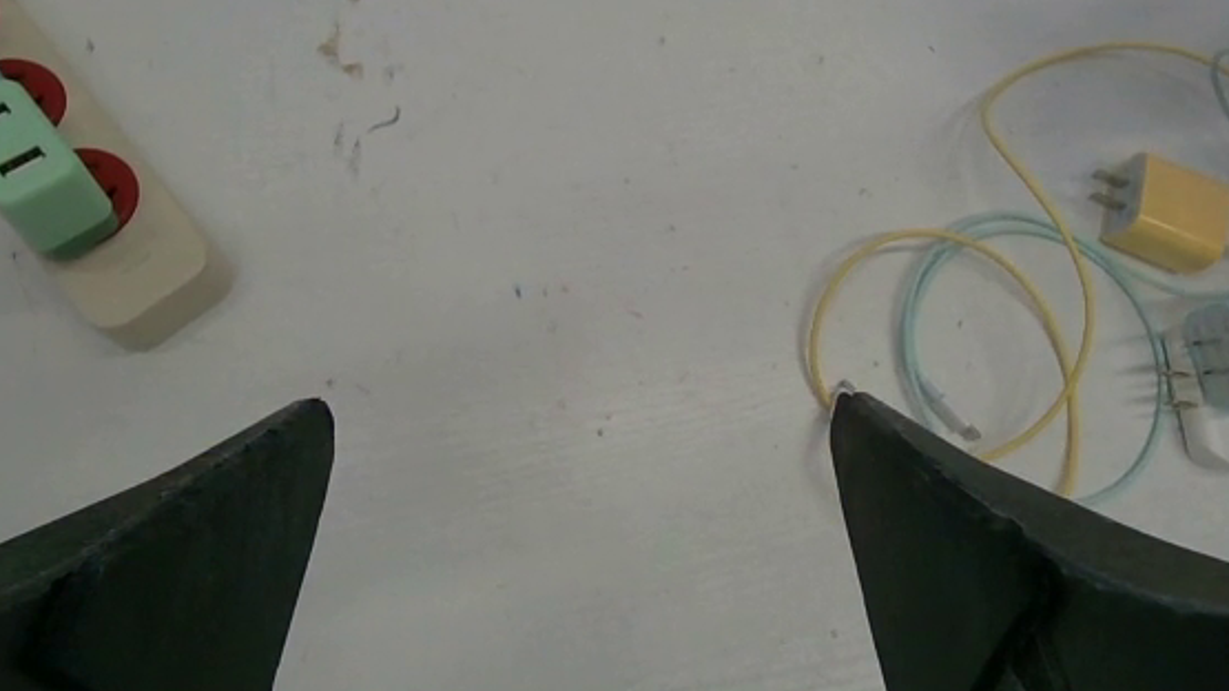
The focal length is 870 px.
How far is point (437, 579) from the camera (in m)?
0.30
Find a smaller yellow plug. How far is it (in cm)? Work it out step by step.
Location: (1165, 213)
Edges: (1141, 260), (1179, 165)
Span in the image = sqrt((1179 - 1141)^2 + (260 - 165)^2) = 102 px
Real span ≈ 4.5 cm
Depth = focal length * real span / span in the image = 870 * 4.5 / 102 = 38.4 cm
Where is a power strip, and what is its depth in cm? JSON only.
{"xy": [158, 275], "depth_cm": 29.0}
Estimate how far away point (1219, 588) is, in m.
0.07
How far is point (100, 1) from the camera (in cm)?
34.9
